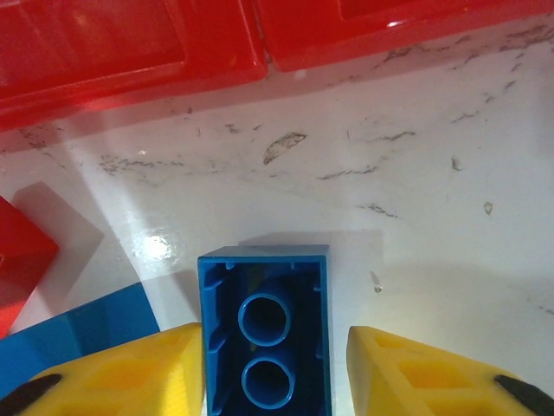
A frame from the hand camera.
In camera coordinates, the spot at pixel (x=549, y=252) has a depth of 89 mm.
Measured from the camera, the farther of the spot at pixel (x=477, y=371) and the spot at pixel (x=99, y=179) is the spot at pixel (x=99, y=179).
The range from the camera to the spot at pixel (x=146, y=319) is 109 mm.
